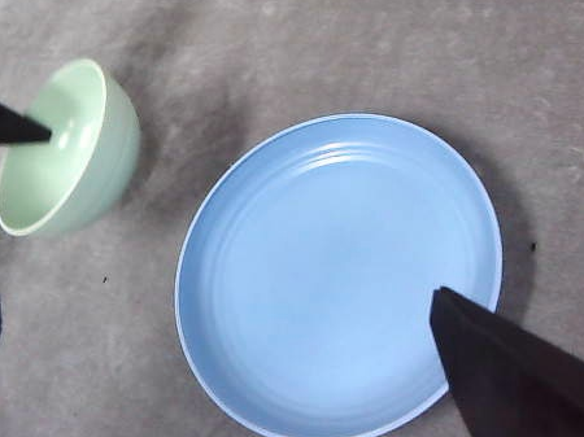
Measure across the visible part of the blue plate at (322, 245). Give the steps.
True size ≈ 19.5 cm
Edge pixels: (248, 427), (421, 129)
Apparent size = √((421 − 248)² + (427 − 129)²) = 345 px
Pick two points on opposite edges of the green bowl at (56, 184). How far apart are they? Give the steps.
True size ≈ 12.2 cm
Edge pixels: (34, 232), (113, 79)
Apparent size = √((113 − 34)² + (232 − 79)²) = 172 px
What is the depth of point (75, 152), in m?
0.482
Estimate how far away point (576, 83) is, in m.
0.335
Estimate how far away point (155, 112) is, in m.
0.528
